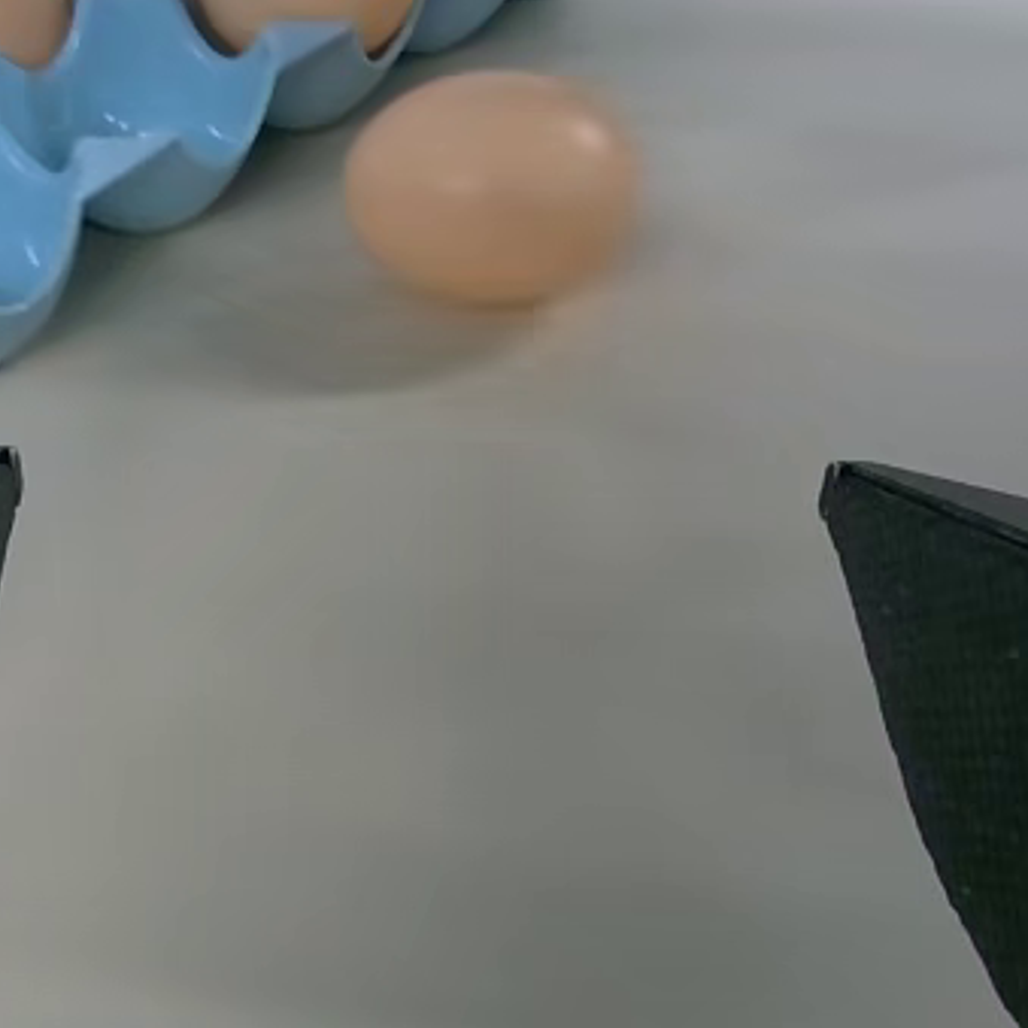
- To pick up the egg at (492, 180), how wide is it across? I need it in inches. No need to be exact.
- Close to 2 in.
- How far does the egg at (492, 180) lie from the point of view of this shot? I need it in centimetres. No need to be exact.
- Its depth is about 19 cm.
